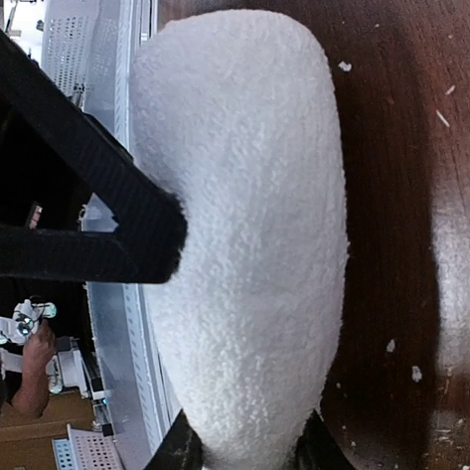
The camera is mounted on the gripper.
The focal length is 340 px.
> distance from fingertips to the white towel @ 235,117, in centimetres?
8.2 centimetres
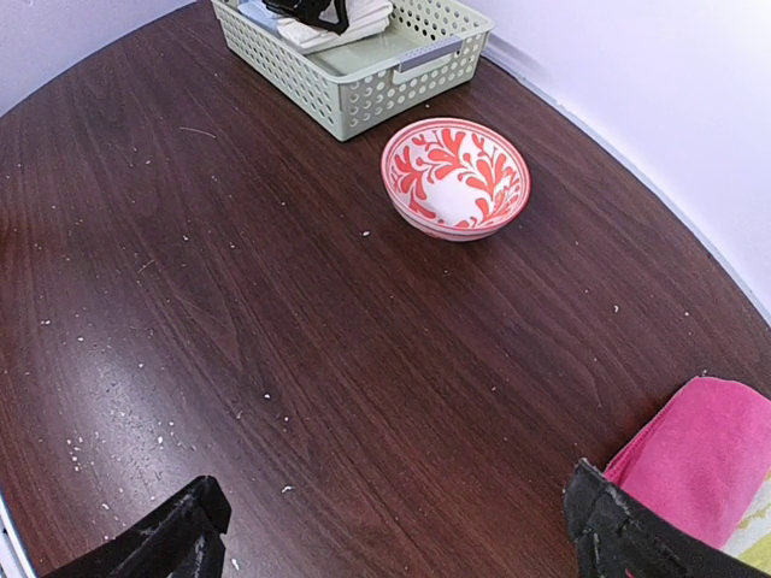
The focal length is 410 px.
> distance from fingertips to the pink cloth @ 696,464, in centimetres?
23.5 centimetres
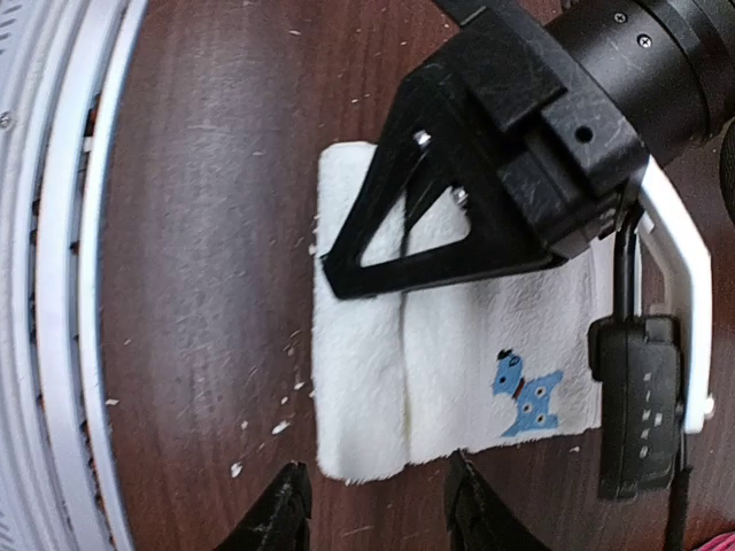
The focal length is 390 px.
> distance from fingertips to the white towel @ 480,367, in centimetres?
8.7 centimetres
